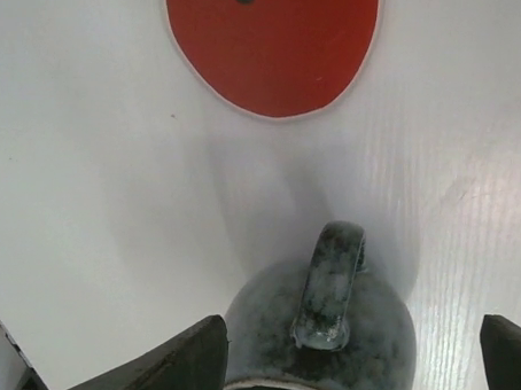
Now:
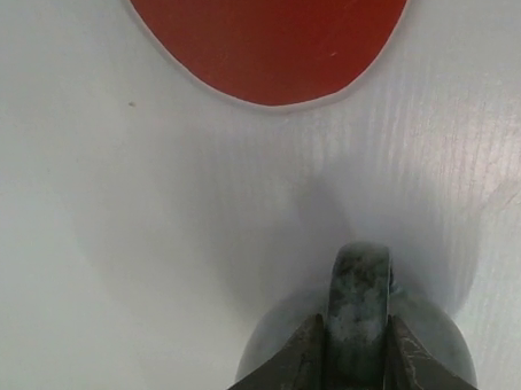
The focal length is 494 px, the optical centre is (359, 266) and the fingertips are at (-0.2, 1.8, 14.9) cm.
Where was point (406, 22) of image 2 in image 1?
[372, 56]
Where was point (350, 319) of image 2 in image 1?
[326, 271]
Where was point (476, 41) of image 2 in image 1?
[425, 70]
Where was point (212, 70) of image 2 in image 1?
[231, 89]
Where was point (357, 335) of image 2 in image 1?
[329, 283]
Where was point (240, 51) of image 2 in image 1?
[251, 76]
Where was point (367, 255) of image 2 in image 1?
[346, 230]
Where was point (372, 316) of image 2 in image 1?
[343, 271]
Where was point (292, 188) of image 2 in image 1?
[287, 182]
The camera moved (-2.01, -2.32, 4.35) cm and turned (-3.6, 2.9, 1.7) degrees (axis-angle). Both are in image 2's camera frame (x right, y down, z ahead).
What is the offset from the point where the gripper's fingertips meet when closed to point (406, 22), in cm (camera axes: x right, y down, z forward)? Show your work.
Same point in image 1: (372, 56)
Lens distortion: small
Corrected for the turn = (372, 56) rotated by (3.6, -2.9, -1.7) degrees = (340, 18)
Parallax in x = 340 - 406 = -66 px
Pixels from centre = 340 - 359 = -19 px
Depth = (focal length * move right - pixels from centre * move ahead) / parallax = (494 * (-2.01) - (-19) * 4.35) / (-66) = (-992.94 - (-82.65)) / (-66) = -910.29 / (-66) = 13.8 cm
Right of the camera = (x - centre x) * depth / focal length = (406 - 359) * 13.8 / 494 = 1.3 cm
Down from the camera = (y - centre y) * depth / focal length = (22 - 266) * 13.8 / 494 = -6.8 cm
Offset = (right, down, depth) - fingertips = (1.3, -6.8, 13.8) - (-0.2, 1.8, 14.9) = (1.5, -8.6, -1.1) cm
Would closing now pinch that exact spot? no
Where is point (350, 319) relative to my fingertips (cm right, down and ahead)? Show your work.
Same point in image 1: (326, 271)
Lens distortion: small
Corrected for the turn = (326, 271) rotated by (3.6, -2.9, -1.7) degrees = (300, 241)
Parallax in y = 241 - 319 = -78 px
Pixels from centre = 241 - 266 = -25 px
Depth = (focal length * move down - pixels from centre * move ahead) / parallax = (494 * (-2.32) - (-25) * 4.35) / (-78) = (-1146.08 - (-108.75)) / (-78) = -1037.33 / (-78) = 13.3 cm
Right of the camera = (x - centre x) * depth / focal length = (350 - 359) * 13.3 / 494 = -0.2 cm
Down from the camera = (y - centre y) * depth / focal length = (319 - 266) * 13.3 / 494 = 1.4 cm
Offset = (right, down, depth) - fingertips = (-0.2, 1.4, 13.3) - (-0.2, 1.8, 14.9) = (0.0, -0.4, -1.6) cm
Would closing now pinch that exact spot? maybe
